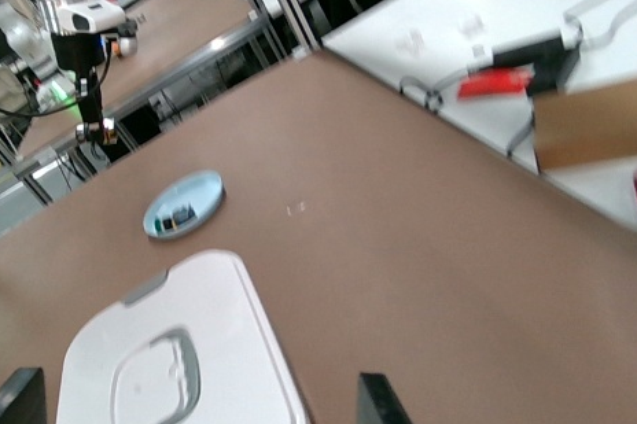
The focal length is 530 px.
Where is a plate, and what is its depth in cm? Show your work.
Location: (199, 191)
Edges: (147, 234), (221, 179)
Size in pixels = √((221 − 147)² + (234 − 179)²) = 92 px
Actual size ≈ 18.1 cm
Depth = focal length × actual size ÷ size in pixels = 530 × 18.1 ÷ 92 = 104.3 cm
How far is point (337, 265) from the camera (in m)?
0.731
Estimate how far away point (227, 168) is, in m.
1.134
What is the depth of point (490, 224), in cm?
65.4
